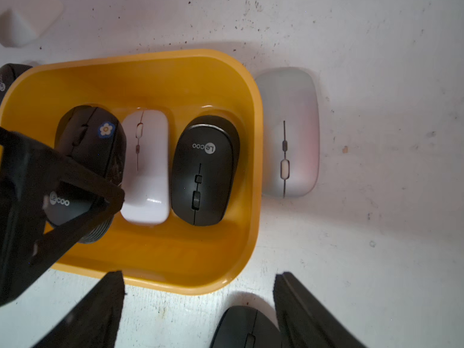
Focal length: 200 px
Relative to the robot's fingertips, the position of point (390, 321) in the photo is lower.
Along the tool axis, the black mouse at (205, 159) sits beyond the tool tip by 10.0 centimetres.
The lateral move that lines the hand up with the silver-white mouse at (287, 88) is 7.6 centimetres to the right.
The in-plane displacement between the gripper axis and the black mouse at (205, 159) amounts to 0.0 centimetres to the right and 1.6 centimetres up.
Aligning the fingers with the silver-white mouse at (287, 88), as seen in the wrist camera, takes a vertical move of 6.8 centimetres up.
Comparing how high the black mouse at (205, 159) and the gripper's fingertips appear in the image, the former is higher.
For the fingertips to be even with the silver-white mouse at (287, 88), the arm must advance 13.5 centimetres.
